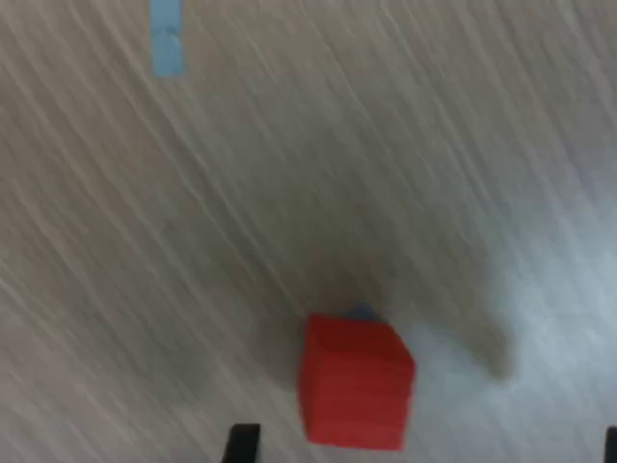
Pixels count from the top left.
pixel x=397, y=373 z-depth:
14.5 centimetres
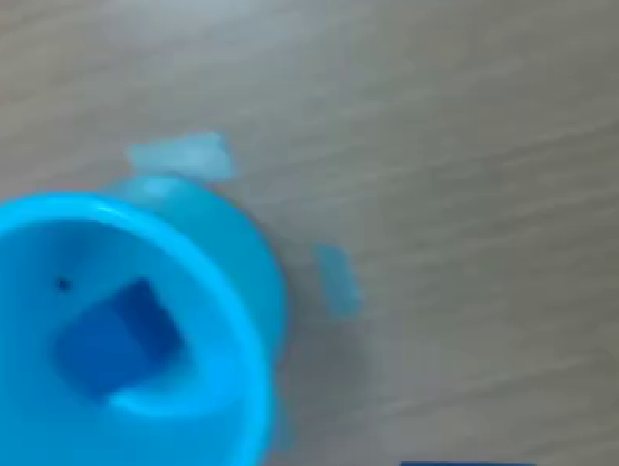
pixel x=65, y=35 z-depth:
31.0 centimetres
